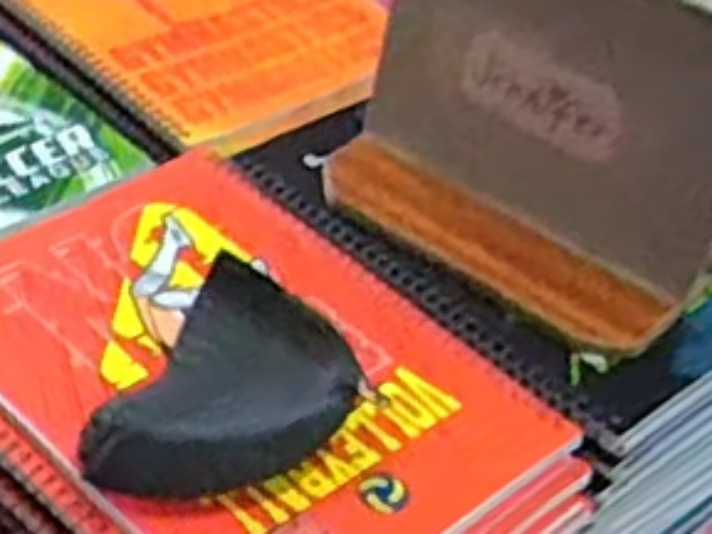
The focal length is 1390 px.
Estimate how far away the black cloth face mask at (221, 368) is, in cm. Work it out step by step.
Edges: (274, 279), (104, 492)
True size ≈ 8.8 cm
Size in pixels = √((274 - 104)² + (492 - 279)²) = 273 px
Depth = focal length × true size / size in pixels = 1390 × 8.8 / 273 = 44.8 cm
